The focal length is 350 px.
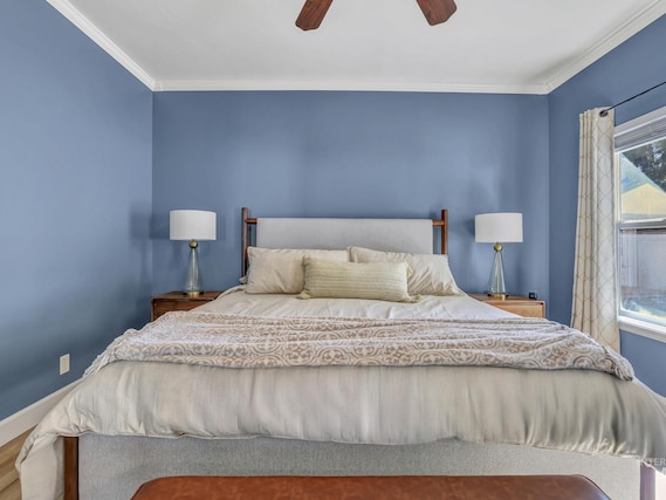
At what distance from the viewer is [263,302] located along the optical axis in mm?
2360

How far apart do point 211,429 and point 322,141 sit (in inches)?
110

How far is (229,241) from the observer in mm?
3447

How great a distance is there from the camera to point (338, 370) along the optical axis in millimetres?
1166

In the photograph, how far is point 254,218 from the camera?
11.1ft

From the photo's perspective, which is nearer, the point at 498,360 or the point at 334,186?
the point at 498,360

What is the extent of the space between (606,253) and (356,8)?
8.20ft

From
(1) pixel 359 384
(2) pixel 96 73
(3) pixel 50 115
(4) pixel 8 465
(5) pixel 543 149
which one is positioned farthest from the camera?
(5) pixel 543 149

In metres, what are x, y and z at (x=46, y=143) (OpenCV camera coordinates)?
(-1.77, -0.66, 2.24)

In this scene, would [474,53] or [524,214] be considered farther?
[524,214]

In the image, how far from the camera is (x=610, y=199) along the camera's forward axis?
2538 mm

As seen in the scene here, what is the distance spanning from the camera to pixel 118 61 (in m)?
2.94

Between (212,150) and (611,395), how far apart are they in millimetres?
3436

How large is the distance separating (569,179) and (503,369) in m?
2.64

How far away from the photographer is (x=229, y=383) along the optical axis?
3.80 ft

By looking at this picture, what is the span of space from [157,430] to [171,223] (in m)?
2.26

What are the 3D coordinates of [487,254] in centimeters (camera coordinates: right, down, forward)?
(151, 5, 334)

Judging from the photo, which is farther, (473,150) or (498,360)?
(473,150)

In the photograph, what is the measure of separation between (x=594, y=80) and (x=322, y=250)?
8.65ft

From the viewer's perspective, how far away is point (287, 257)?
2.83 m

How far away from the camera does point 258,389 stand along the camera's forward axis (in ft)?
3.76

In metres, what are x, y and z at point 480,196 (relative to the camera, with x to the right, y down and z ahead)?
(1.44, -0.52, 3.33)

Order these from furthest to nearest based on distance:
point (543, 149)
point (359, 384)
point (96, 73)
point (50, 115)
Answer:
1. point (543, 149)
2. point (96, 73)
3. point (50, 115)
4. point (359, 384)
